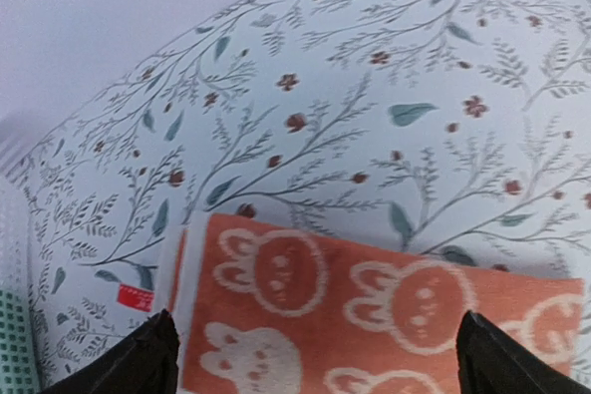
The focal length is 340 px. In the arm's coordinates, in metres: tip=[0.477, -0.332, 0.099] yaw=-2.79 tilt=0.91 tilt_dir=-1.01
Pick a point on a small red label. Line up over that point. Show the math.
Small red label: pixel (138, 298)
Going straight down, the gripper lands at: (357, 326)
Gap right in the image ~ -0.167 m
Gap up in the image ~ 0.008 m
Image right, in the arm's axes = (cos(yaw), sin(yaw)) = (cos(-2.79), sin(-2.79)) = (-0.939, -0.344)
Image up, in the arm's axes = (-sin(yaw), cos(yaw)) = (0.344, -0.939)
Move = gap right * image right + gap up * image up = -0.167 * (-0.939, -0.344) + 0.008 * (0.344, -0.939) = (0.160, 0.050) m
Goal = tip + move = (0.477, -0.332) + (0.160, 0.050) = (0.637, -0.282) m
Distance to move = sqrt(0.160**2 + 0.050**2) = 0.168 m
Lined up already (within 0.02 m)? 0.168 >= 0.02, so no
